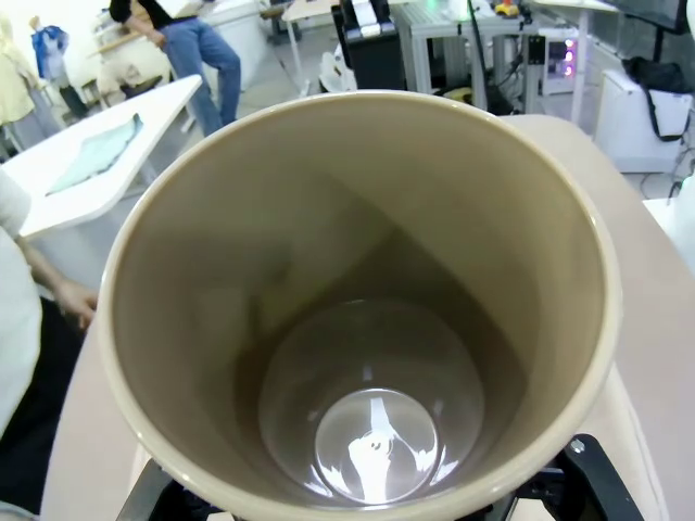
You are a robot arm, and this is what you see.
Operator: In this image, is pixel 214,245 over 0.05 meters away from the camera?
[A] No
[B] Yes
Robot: [B] Yes
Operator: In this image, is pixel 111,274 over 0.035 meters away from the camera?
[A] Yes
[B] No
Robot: [A] Yes
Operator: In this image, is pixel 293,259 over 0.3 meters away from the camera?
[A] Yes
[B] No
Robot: [B] No
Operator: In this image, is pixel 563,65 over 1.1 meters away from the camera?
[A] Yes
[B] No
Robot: [A] Yes
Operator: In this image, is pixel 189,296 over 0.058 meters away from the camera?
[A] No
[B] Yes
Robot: [B] Yes
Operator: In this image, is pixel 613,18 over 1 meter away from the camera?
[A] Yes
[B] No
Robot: [A] Yes
